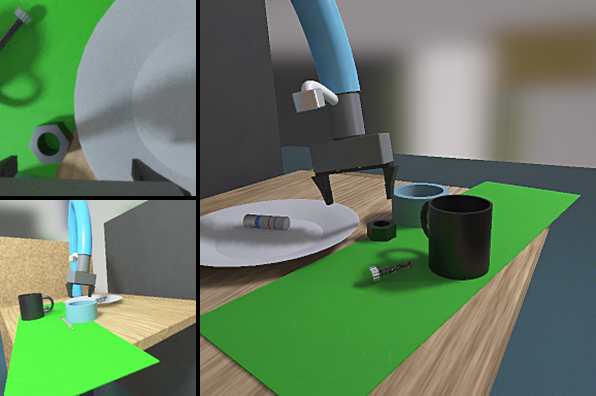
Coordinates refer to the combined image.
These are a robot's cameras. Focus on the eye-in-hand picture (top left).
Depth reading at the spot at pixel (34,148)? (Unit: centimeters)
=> 17.6
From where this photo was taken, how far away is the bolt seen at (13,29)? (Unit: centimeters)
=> 18.0
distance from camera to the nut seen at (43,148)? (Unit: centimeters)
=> 18.5
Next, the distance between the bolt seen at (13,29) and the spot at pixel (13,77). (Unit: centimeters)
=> 5.2
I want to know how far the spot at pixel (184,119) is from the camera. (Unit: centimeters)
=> 17.5
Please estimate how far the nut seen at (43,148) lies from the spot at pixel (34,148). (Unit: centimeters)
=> 1.1
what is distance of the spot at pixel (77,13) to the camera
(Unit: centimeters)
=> 18.4
